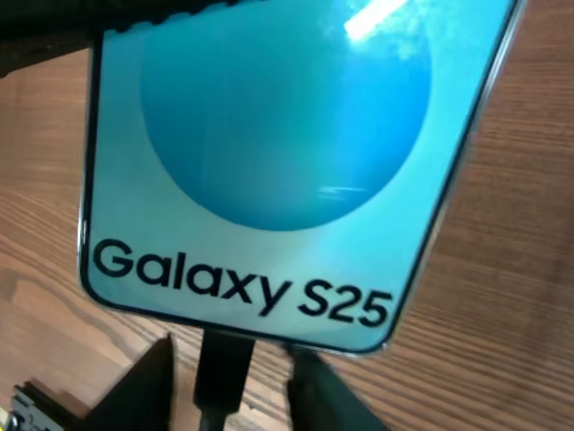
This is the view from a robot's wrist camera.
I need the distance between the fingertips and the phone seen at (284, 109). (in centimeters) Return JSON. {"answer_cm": 6.0}
